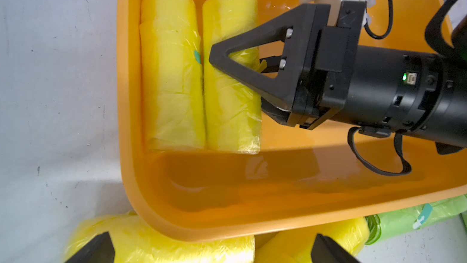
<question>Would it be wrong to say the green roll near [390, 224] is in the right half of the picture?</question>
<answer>No</answer>
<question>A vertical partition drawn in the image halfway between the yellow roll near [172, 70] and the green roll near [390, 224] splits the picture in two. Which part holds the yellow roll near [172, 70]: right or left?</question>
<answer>Left</answer>
